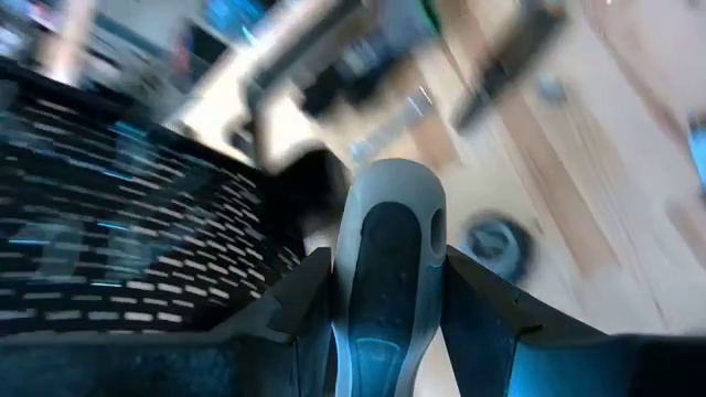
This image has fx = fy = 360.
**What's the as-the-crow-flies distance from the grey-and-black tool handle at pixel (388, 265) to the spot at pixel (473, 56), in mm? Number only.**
418

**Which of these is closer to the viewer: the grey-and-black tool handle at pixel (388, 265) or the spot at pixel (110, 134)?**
grey-and-black tool handle at pixel (388, 265)

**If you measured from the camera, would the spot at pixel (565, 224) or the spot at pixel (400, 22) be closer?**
spot at pixel (565, 224)

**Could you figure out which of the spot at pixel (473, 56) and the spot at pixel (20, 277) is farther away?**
spot at pixel (473, 56)

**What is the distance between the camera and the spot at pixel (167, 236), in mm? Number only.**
327

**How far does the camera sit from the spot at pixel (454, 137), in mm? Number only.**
418

